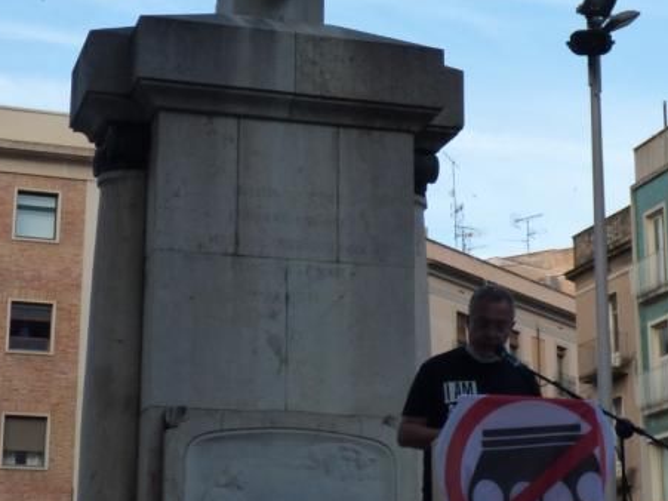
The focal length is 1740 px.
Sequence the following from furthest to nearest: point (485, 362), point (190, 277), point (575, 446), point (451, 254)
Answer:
point (451, 254) > point (190, 277) > point (485, 362) > point (575, 446)

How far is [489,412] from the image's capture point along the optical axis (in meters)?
5.89

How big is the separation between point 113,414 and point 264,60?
2.16m

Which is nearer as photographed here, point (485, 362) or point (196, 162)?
point (485, 362)

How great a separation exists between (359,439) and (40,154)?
144 feet

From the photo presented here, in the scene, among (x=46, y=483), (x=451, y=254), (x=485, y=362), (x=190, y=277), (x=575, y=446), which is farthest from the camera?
(x=451, y=254)

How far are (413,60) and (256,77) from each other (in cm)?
101

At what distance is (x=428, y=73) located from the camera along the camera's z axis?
33.8ft

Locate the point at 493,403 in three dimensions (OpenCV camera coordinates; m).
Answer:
(0.54, 0.52, 5.90)

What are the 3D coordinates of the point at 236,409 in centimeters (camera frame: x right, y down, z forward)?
(-52, 85, 941)

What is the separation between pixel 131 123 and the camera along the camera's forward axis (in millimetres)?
10110

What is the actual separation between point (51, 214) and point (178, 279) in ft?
144

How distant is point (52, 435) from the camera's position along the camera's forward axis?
1993 inches

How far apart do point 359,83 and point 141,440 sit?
7.86 feet

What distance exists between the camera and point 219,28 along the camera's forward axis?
9957 millimetres

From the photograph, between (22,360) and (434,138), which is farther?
(22,360)

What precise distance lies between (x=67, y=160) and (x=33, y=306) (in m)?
4.49

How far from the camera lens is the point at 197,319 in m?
9.54

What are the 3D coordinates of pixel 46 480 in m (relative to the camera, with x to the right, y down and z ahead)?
(-8.16, 6.54, 50.14)

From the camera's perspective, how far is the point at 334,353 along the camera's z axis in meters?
9.68

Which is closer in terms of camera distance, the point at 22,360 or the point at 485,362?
the point at 485,362

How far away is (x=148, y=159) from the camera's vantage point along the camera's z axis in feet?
33.1

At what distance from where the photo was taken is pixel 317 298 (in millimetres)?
9751
